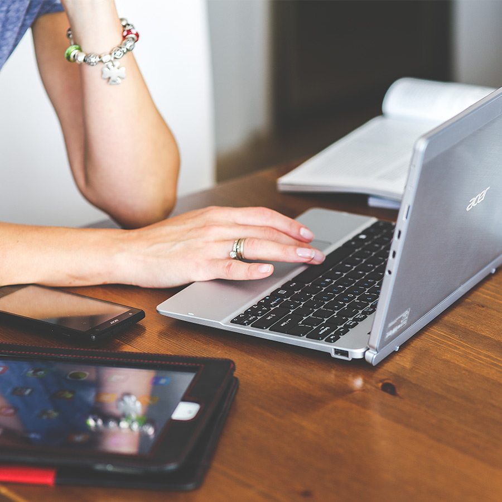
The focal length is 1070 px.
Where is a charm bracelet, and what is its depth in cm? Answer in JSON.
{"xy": [108, 58], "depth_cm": 113.7}
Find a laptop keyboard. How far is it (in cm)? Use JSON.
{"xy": [328, 291], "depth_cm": 95.3}
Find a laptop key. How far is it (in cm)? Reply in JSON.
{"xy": [323, 265], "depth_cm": 100.8}
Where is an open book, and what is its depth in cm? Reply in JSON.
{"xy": [382, 141], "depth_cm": 134.4}
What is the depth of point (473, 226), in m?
0.918
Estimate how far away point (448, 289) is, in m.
0.926
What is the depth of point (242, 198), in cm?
123.4
